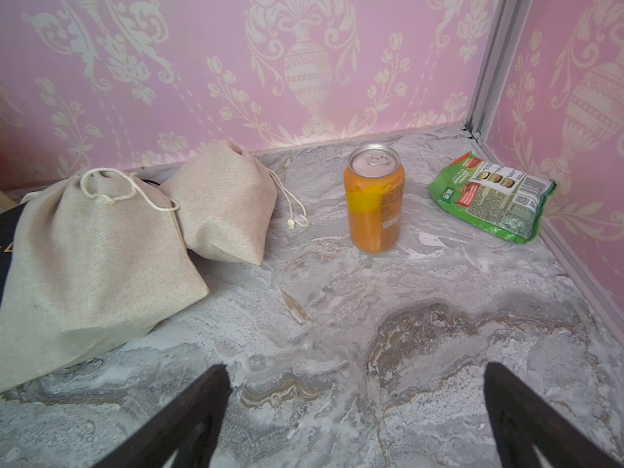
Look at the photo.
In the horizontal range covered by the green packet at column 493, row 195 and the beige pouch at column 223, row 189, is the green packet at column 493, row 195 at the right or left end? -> right
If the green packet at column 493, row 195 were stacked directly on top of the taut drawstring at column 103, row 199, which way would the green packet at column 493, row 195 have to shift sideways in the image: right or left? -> left
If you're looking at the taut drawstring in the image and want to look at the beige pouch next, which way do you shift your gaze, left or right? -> right
